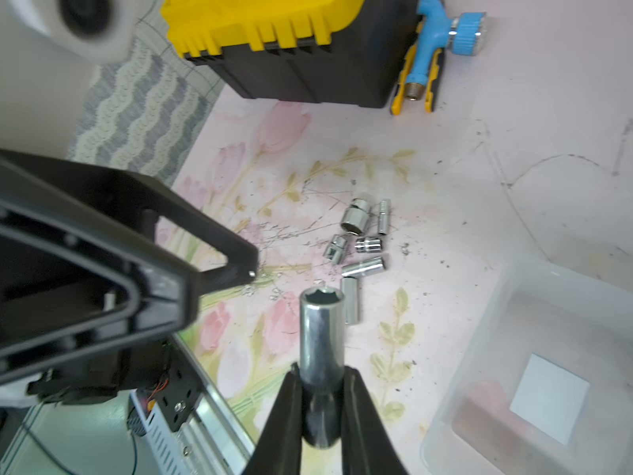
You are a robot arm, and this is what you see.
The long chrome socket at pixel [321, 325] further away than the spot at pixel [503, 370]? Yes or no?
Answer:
No.
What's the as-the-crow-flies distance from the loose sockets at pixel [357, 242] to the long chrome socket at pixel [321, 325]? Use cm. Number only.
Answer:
23.0
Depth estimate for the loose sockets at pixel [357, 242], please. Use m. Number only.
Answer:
0.305
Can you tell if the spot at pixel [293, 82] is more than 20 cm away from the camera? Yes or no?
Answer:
Yes.
